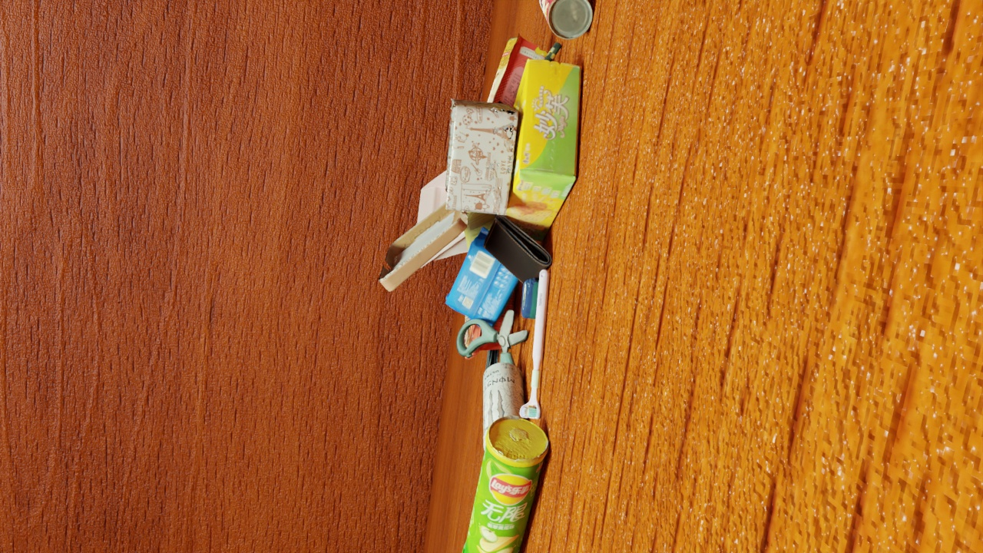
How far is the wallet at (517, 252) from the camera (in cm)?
95.8
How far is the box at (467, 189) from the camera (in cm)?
92.0
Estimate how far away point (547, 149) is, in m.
0.880
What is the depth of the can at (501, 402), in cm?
96.1
